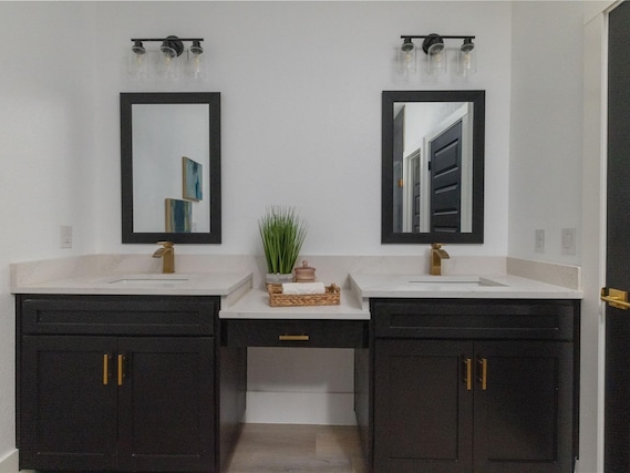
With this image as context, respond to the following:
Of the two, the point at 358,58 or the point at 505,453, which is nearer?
the point at 505,453

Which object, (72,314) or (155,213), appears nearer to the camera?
(72,314)

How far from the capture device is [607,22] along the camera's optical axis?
51.3 inches

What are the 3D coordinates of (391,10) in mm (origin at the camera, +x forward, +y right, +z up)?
(1976, 405, 1197)

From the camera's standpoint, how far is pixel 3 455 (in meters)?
1.45

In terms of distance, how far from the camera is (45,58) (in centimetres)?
167

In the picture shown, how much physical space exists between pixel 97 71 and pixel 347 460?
236cm

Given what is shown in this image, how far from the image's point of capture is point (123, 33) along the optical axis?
203cm

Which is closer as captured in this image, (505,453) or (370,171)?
(505,453)

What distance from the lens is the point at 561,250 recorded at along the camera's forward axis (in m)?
1.56

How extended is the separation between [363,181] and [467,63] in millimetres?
804

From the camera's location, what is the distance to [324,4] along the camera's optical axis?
6.53 ft

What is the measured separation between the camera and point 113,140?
203 cm

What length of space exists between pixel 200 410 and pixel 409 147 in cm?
157

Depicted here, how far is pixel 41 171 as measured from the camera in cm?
164

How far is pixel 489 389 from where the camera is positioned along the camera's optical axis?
1.43 meters

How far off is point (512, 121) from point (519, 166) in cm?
27

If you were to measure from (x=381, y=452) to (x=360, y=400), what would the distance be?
0.97ft

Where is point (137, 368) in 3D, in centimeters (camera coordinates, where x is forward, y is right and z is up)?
(147, -70, -52)

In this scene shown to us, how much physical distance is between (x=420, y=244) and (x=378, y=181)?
406 millimetres

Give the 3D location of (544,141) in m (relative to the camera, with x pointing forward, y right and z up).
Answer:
(1.68, 1.03, 0.43)
